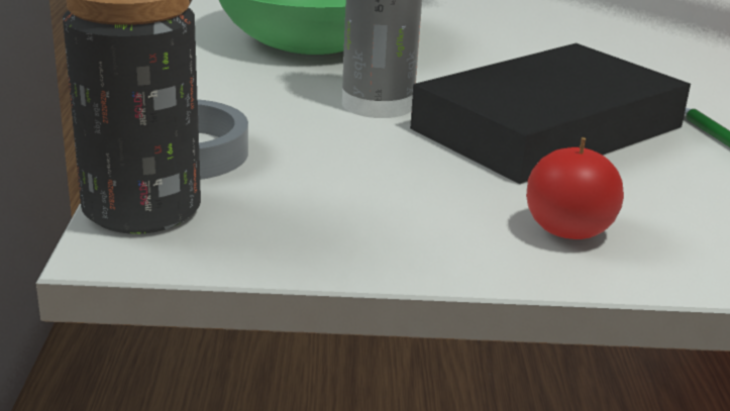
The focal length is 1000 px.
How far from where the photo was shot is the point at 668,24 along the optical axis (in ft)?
3.580

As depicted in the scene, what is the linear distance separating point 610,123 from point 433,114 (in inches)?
5.25

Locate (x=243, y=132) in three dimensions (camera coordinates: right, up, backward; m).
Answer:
(-0.088, 0.053, -0.724)

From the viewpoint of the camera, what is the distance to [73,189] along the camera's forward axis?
2.113 meters

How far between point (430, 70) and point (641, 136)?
0.217 meters

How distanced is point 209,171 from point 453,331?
221 mm

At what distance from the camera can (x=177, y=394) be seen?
152.4 cm

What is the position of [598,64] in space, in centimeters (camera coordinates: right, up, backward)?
(19.5, 11.8, -84.6)

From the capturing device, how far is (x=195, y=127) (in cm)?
62.9

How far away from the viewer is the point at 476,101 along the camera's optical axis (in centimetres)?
75.7

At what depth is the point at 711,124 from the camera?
81.5 cm

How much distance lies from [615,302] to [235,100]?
0.387m

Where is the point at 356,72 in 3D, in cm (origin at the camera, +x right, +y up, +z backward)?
(-0.7, 10.8, -81.0)

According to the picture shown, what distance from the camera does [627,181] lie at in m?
0.737

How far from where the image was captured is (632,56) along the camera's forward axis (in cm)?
99.2

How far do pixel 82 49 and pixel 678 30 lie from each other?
2.318ft

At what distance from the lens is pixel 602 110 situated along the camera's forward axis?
75.2 centimetres
